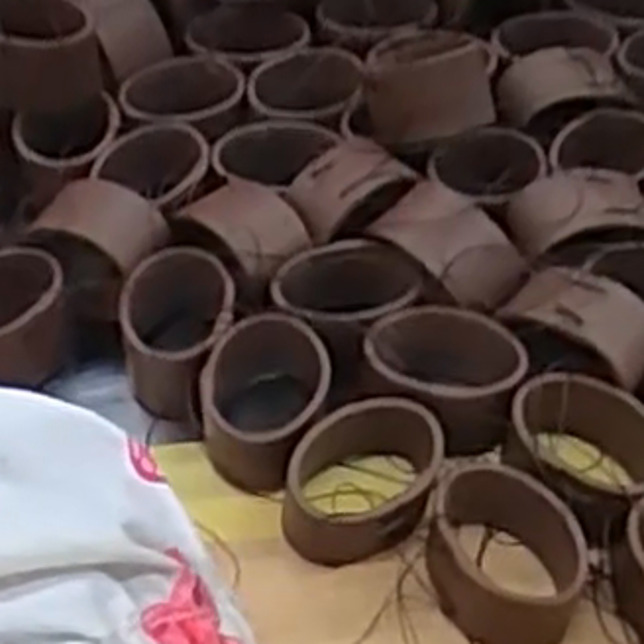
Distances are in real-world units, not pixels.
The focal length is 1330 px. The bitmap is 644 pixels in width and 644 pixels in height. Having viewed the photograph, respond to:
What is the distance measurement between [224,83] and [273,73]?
0.57 inches

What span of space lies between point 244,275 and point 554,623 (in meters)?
0.10

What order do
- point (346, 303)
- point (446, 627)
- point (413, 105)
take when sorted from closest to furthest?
point (446, 627), point (346, 303), point (413, 105)

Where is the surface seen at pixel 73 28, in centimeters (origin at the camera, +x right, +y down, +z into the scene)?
(-5.7, -6.8, 31.0)

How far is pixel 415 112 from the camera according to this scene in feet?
0.99

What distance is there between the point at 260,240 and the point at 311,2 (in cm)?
9.4

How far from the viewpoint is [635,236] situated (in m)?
0.28

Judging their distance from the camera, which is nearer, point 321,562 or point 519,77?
point 321,562

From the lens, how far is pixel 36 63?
12.19 inches

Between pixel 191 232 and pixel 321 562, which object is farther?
pixel 191 232

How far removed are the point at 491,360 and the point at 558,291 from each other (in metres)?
0.02

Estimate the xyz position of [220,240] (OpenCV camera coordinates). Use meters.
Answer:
(-0.021, -0.017, 0.278)

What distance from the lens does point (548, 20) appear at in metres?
0.34

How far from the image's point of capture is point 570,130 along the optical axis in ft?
1.05

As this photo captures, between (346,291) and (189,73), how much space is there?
8.7cm

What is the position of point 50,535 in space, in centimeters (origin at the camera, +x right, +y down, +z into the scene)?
(-3.7, 2.9, 18.0)

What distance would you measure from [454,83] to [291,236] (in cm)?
5.1

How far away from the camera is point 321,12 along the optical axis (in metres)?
0.35

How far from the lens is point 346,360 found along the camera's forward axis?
26.5cm

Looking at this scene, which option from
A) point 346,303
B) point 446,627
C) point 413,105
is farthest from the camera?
point 413,105

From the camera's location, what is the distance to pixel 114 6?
0.33 metres

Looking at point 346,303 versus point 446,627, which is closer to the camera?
point 446,627

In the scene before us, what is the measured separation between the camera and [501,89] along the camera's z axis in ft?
1.09
